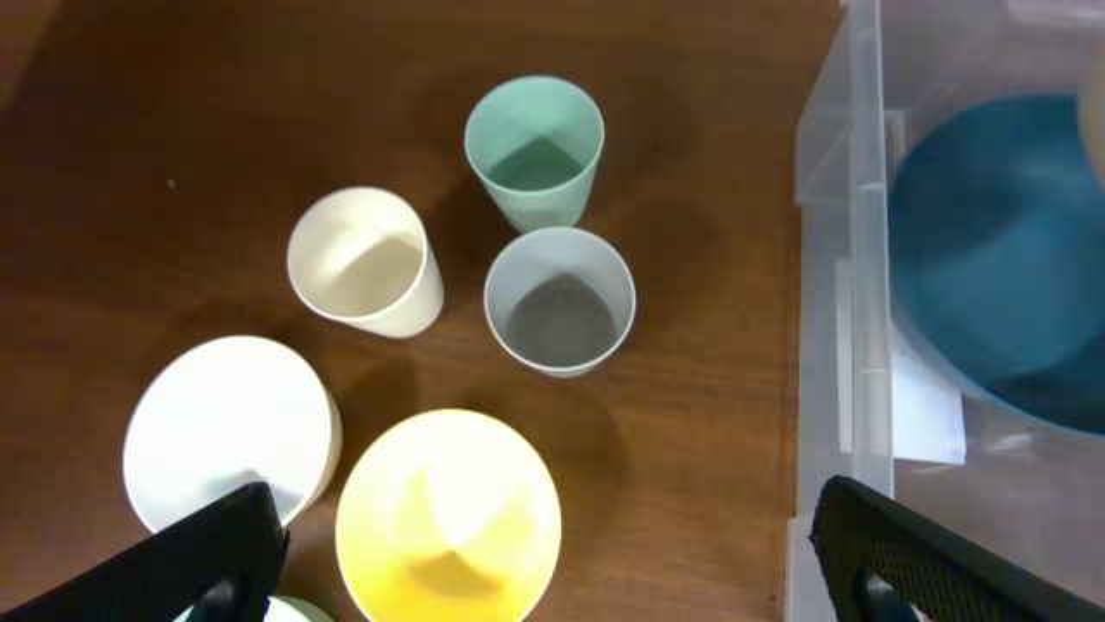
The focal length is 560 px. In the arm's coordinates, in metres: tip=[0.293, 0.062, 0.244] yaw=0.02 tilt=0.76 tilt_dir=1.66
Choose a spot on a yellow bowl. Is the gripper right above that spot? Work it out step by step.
Yellow bowl: at (446, 538)
Going straight down, the gripper lands at: (579, 495)
Gap right in the picture ≈ -0.080 m
Gap up in the picture ≈ -0.024 m
Picture right, in the arm's axes = (cos(yaw), sin(yaw)) = (cos(0.02), sin(0.02)) = (1.000, 0.020)
Picture up, in the arm's axes = (-sin(yaw), cos(yaw)) = (-0.020, 1.000)
Move = gap right × picture right + gap up × picture up = -0.080 × (1.000, 0.020) + (-0.024) × (-0.020, 1.000) = (-0.080, -0.026) m
Goal = tip + move = (0.293, 0.062) + (-0.080, -0.026) = (0.213, 0.036) m
Distance to move = √((-0.080)² + (-0.026)²) = 0.084 m
Lined up (within 0.02 m)? 0.084 ≥ 0.02, so no
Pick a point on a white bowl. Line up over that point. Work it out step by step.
White bowl: at (235, 424)
Going straight down, the gripper lands at: (579, 495)
Gap right in the picture ≈ -0.223 m
Gap up in the picture ≈ 0.042 m
Picture right, in the arm's axes = (cos(yaw), sin(yaw)) = (cos(0.02), sin(0.02)) = (1.000, 0.020)
Picture up, in the arm's axes = (-sin(yaw), cos(yaw)) = (-0.020, 1.000)
Move = gap right × picture right + gap up × picture up = -0.223 × (1.000, 0.020) + 0.042 × (-0.020, 1.000) = (-0.224, 0.038) m
Goal = tip + move = (0.293, 0.062) + (-0.224, 0.038) = (0.069, 0.100) m
Distance to move = √((-0.224)² + 0.038²) = 0.227 m
Already lined up (within 0.02 m)? 0.227 ≥ 0.02, so no
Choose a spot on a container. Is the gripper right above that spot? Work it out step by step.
Container: at (929, 57)
Going straight down, the gripper lands at: (579, 495)
Gap right in the picture ≈ 0.217 m
Gap up in the picture ≈ 0.255 m
Picture right, in the arm's axes = (cos(yaw), sin(yaw)) = (cos(0.02), sin(0.02)) = (1.000, 0.020)
Picture up, in the arm's axes = (-sin(yaw), cos(yaw)) = (-0.020, 1.000)
Move = gap right × picture right + gap up × picture up = 0.217 × (1.000, 0.020) + 0.255 × (-0.020, 1.000) = (0.212, 0.259) m
Goal = tip + move = (0.293, 0.062) + (0.212, 0.259) = (0.505, 0.321) m
Distance to move = √(0.212² + 0.259²) = 0.335 m
Lined up (within 0.02 m)? 0.335 ≥ 0.02, so no
